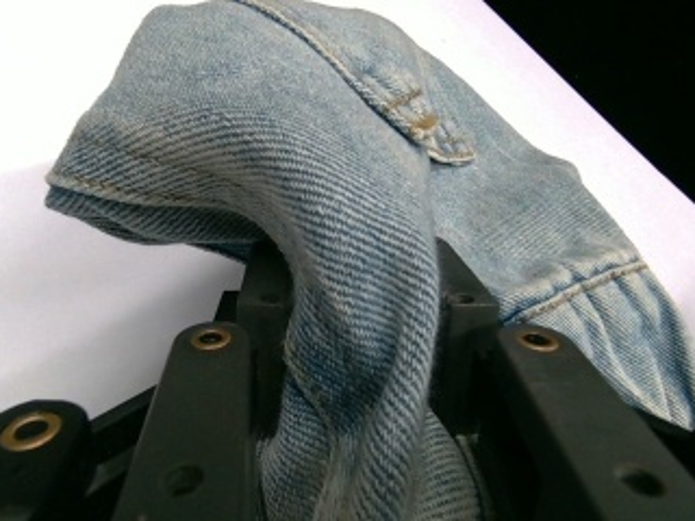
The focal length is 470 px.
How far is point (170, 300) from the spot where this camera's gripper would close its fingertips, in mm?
75

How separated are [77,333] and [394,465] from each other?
4.42 inches

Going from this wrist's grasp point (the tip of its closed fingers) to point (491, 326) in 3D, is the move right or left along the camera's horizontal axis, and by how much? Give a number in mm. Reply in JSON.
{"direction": "right", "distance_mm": 22}

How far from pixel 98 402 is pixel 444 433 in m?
0.102

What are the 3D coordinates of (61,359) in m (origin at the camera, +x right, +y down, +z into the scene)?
(-0.084, 0.029, 0.132)

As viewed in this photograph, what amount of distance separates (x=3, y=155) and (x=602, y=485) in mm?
192

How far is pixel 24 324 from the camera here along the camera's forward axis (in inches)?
5.19

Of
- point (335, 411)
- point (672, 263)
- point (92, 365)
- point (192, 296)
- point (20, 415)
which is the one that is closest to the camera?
point (20, 415)

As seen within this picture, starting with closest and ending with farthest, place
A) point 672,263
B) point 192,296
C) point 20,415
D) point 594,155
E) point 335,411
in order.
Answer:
point 20,415
point 335,411
point 192,296
point 672,263
point 594,155

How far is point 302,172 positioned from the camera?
0.079 metres

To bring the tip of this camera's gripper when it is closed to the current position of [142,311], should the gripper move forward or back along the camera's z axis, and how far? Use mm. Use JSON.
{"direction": "forward", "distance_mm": 36}

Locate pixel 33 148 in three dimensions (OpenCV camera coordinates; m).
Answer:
(-0.115, -0.041, 0.163)

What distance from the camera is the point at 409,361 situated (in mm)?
74

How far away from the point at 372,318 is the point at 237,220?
1.46 inches

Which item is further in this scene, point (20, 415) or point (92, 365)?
point (92, 365)

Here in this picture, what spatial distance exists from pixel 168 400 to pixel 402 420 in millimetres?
34

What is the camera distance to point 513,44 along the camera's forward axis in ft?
1.447

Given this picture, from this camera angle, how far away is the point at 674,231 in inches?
14.65

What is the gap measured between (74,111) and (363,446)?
0.584 ft

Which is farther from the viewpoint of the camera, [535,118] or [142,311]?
[535,118]

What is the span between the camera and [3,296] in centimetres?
13.3

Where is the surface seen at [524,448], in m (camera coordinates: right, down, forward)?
(0.023, 0.025, 0.064)

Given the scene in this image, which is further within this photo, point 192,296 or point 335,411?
point 192,296

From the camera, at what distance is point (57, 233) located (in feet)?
0.495

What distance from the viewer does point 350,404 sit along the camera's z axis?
3.06 inches

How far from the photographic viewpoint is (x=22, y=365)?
126 millimetres

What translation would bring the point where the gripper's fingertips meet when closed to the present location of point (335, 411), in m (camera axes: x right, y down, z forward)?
(-0.003, 0.018, -0.035)
